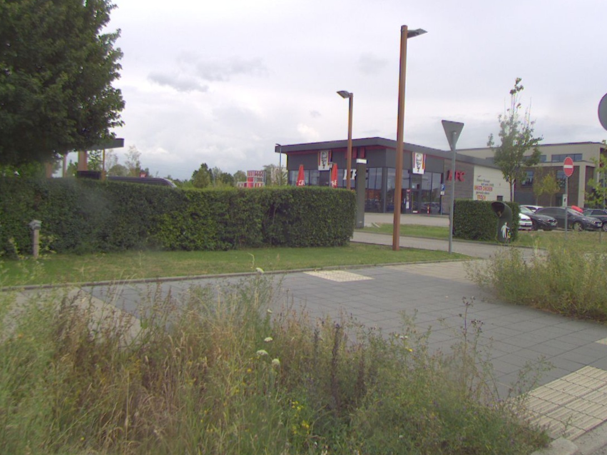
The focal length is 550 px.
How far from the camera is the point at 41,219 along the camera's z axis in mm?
9823

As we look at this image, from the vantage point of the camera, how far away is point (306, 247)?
13.5 m

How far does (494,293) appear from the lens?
27.1 feet

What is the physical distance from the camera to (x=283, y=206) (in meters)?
13.8

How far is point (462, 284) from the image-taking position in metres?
9.22

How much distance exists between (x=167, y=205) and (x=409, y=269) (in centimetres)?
525

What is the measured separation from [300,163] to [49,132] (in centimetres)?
4387

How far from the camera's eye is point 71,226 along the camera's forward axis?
10277 mm

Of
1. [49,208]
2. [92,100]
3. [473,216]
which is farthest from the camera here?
[473,216]

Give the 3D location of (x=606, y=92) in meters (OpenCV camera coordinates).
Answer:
(4.27, -1.84, 7.86)

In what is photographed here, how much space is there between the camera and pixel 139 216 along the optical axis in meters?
11.4

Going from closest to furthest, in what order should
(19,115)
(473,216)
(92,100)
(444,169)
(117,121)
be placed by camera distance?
(19,115) → (92,100) → (117,121) → (473,216) → (444,169)

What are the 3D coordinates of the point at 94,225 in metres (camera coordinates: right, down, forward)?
(-4.07, -0.04, 10.62)

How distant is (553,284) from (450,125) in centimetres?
662

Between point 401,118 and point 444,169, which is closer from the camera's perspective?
point 401,118

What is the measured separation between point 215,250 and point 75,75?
4.49 meters

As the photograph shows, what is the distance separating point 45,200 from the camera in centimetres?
986

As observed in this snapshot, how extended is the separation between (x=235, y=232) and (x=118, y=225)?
112 inches

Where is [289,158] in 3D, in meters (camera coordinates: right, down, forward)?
(-1.58, -7.28, 60.17)

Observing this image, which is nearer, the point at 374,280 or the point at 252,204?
the point at 374,280

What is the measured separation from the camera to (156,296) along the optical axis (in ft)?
22.1

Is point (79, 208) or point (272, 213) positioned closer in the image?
point (79, 208)

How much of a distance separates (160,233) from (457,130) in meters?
7.66
